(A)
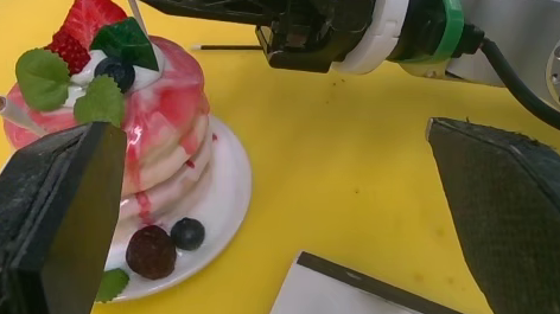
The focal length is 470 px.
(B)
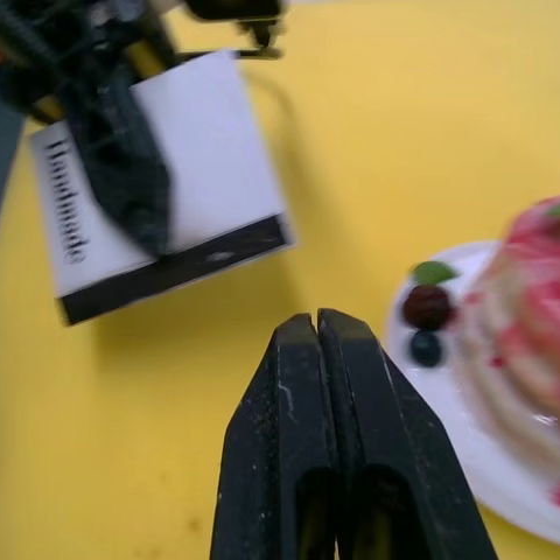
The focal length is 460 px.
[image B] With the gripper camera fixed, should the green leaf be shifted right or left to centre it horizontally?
Left
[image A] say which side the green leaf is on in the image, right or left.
Left
